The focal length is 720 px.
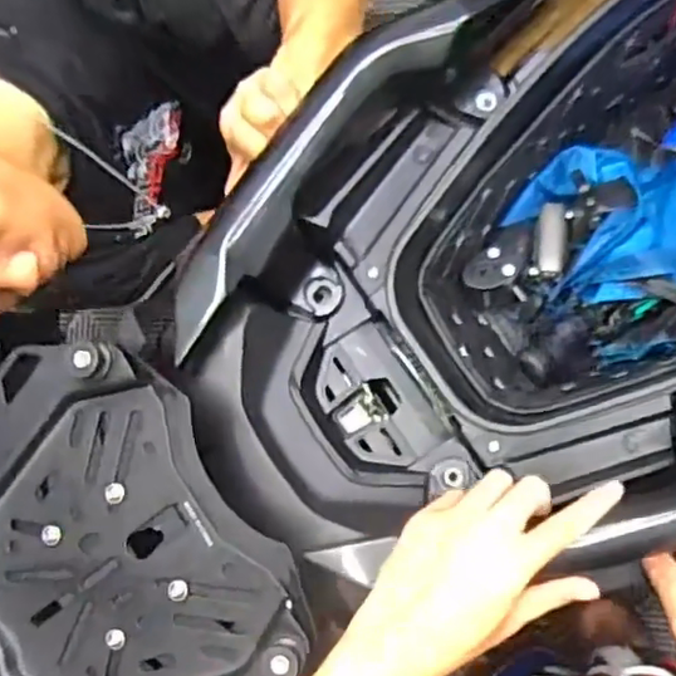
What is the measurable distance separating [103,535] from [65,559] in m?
0.031

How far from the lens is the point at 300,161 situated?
1.713 feet

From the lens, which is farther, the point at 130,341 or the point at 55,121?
the point at 55,121

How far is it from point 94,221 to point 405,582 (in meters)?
0.577

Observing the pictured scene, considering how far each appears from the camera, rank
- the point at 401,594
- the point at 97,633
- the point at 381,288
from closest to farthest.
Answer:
the point at 401,594, the point at 97,633, the point at 381,288

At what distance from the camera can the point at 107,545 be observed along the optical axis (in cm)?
48.3

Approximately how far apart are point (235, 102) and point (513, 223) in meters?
0.258

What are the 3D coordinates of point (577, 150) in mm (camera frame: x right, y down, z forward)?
(221, -167, 654)

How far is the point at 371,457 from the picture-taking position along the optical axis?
0.535 m

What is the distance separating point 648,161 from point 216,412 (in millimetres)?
516

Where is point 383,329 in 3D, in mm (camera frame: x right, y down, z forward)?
(39, -3, 563)

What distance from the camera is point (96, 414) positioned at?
0.493m

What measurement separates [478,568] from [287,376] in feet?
0.689

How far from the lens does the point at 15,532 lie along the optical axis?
0.503 metres

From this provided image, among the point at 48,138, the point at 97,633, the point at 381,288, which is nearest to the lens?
the point at 97,633

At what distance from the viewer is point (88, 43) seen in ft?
2.486

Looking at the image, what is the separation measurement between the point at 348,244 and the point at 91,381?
0.689 ft

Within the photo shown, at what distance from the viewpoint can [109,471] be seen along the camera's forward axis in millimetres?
486

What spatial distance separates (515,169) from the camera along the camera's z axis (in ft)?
1.991

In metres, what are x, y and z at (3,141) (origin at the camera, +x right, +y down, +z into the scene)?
(-0.280, -0.161, 0.665)

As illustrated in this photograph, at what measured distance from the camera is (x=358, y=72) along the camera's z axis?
20.55 inches

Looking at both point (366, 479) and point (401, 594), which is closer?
point (401, 594)

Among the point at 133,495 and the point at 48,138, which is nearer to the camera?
the point at 133,495
